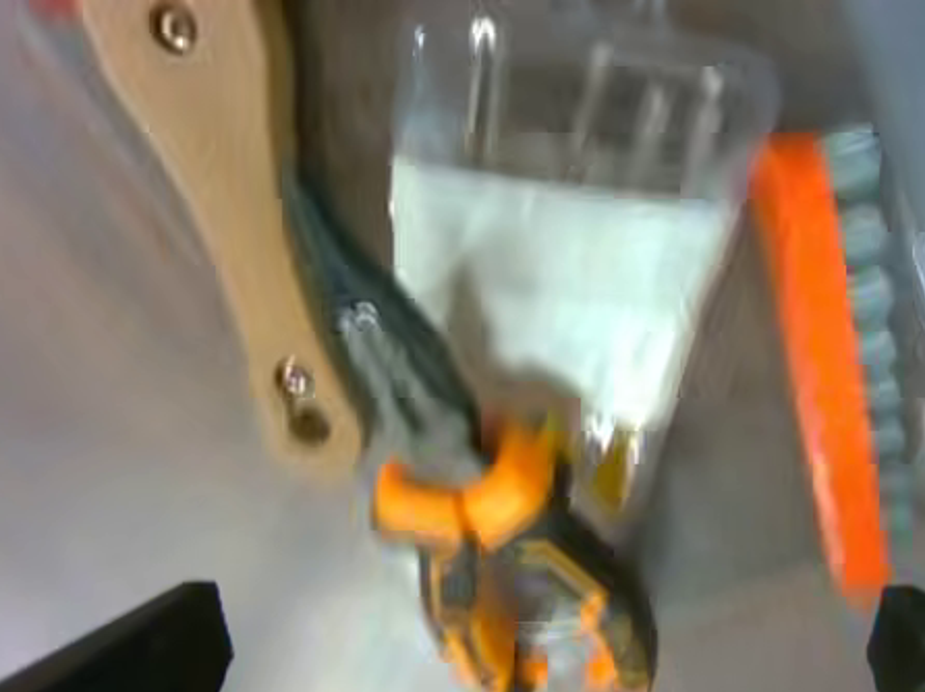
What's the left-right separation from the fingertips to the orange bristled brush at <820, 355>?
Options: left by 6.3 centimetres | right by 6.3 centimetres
right by 6.3 centimetres
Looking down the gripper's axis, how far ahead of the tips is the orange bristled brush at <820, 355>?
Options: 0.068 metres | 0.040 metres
0.068 metres
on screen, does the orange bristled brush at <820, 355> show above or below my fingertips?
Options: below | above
above
